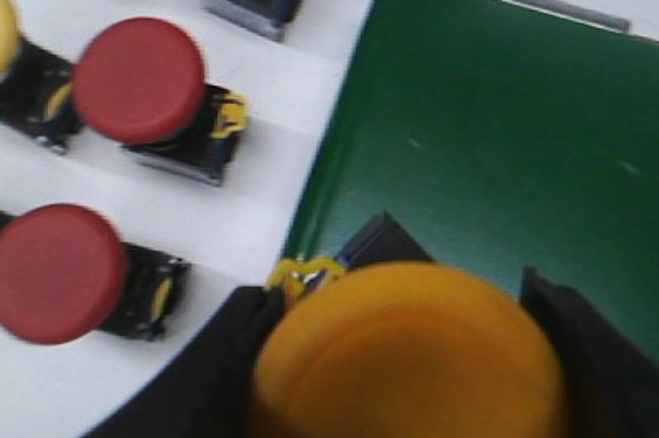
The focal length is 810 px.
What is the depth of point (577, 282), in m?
0.228
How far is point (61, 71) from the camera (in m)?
0.273
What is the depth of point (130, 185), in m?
0.303
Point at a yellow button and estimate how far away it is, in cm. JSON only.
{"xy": [406, 414], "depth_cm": 9.3}
